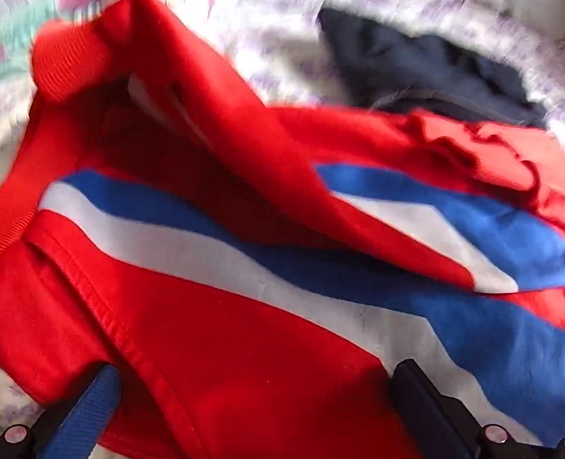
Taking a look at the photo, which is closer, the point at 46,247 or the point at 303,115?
the point at 46,247

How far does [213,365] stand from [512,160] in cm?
19.9

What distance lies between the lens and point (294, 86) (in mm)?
245

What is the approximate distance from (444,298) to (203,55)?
11.8 cm

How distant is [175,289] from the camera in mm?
103

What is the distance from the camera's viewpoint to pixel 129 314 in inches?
3.67

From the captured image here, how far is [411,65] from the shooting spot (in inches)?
8.66

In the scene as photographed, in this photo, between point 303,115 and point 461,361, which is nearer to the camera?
point 461,361

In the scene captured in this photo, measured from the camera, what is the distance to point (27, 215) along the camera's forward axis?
0.329ft

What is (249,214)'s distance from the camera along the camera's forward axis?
0.120 metres

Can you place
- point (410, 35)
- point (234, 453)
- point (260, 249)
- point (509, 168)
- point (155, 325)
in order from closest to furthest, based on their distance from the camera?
1. point (234, 453)
2. point (155, 325)
3. point (260, 249)
4. point (509, 168)
5. point (410, 35)

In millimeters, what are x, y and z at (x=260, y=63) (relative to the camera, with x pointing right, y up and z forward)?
(-18, 162, 286)

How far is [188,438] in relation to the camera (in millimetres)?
71

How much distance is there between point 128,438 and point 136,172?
0.106m

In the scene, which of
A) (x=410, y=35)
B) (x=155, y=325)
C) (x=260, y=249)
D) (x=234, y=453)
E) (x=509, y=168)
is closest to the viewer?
(x=234, y=453)

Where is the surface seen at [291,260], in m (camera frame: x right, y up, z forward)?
(0.003, -0.011, 0.116)

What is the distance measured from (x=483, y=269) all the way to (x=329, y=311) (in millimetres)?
72

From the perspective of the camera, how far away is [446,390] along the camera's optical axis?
0.296ft

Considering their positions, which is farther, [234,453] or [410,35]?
[410,35]

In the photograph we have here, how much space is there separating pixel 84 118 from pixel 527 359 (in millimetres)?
228

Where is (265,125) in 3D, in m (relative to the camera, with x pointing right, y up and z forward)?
(-0.005, 0.031, 0.094)

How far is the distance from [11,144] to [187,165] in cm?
15.9

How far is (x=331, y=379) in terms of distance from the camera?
91mm
